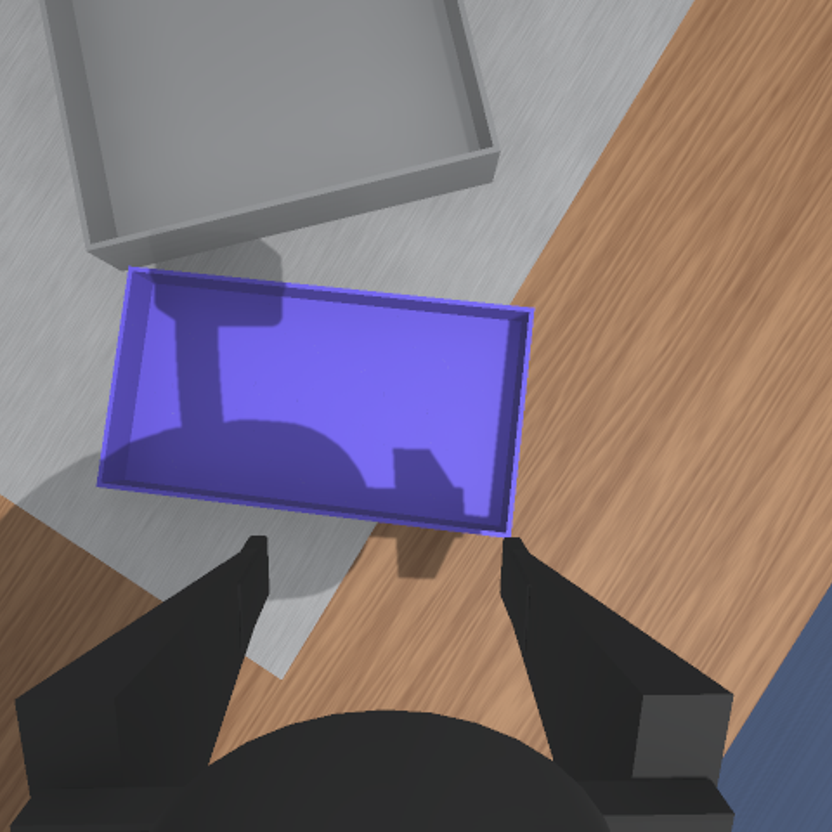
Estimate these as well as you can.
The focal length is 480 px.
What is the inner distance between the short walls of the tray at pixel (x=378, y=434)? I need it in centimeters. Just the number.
15.6

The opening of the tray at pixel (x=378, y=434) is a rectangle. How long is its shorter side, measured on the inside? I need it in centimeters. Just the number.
8.3

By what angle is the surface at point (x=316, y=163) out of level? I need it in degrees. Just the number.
0

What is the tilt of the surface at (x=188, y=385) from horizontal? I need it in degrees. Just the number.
0

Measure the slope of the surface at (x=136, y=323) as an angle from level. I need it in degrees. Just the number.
90

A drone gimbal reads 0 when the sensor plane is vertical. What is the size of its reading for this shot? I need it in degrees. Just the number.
87

